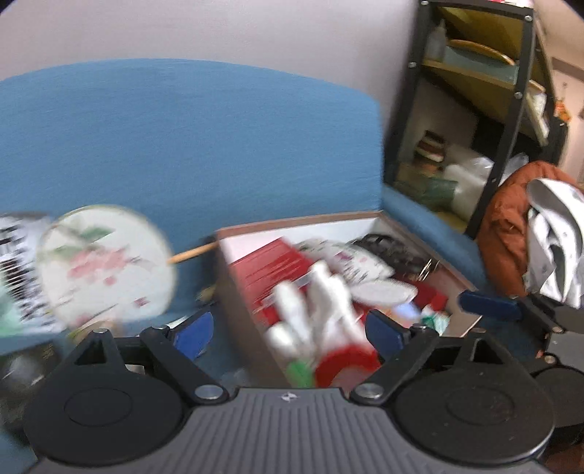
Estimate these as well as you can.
How far is point column 443, row 204 from me, looking through this camera? (Unit: centimeters) Tell me briefly.
Somewhere near 63.4 centimeters.
I need to know which of point column 181, row 364 and point column 297, row 27 is farther from the camera. Answer in a sentence.
Point column 297, row 27, it's more distant.
From the camera's point of view, is point column 225, row 341 more than 20 centimeters away? True or false?
true
What depth would a depth sensor at the camera report for point column 179, row 261? (Unit: centimeters) Tell me briefly.
34.2 centimeters.
